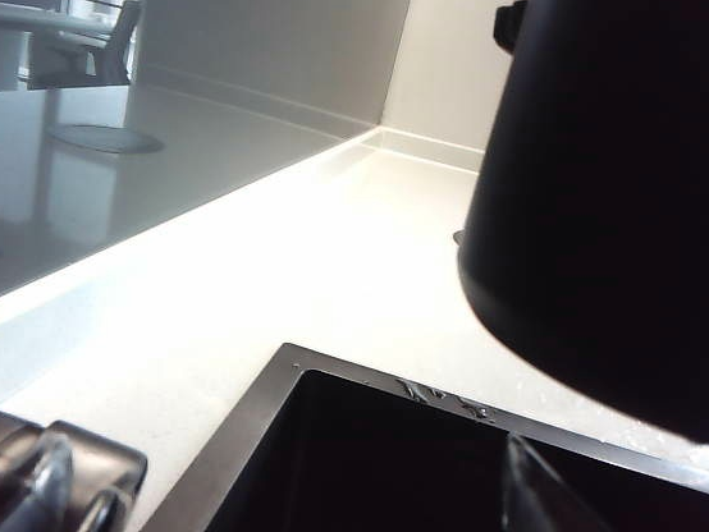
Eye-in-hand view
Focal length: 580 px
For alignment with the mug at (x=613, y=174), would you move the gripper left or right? right
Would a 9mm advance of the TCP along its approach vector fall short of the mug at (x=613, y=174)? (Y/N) Y
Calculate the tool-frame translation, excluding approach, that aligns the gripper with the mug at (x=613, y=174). right by 51mm and up by 42mm
